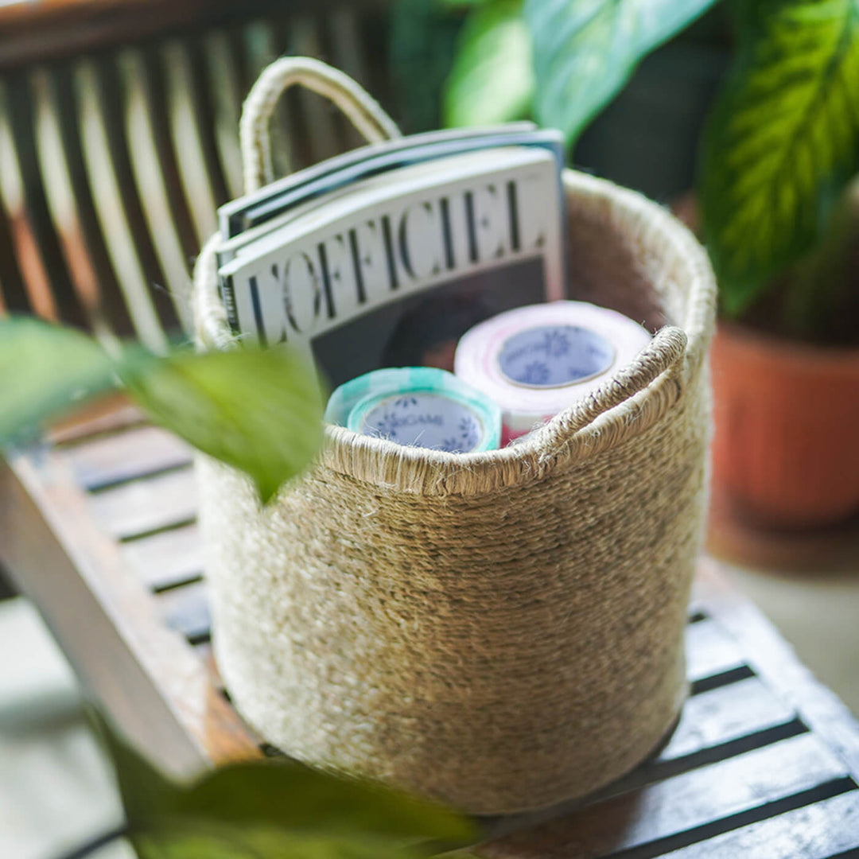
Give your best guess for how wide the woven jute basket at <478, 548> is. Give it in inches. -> 10.6 inches
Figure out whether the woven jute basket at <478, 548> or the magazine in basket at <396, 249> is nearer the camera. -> The woven jute basket, it seems.
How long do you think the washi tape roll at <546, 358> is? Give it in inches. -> I'd put the washi tape roll at <546, 358> at 4.2 inches.
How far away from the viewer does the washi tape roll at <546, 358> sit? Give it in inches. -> Roughly 34.5 inches from the viewpoint.
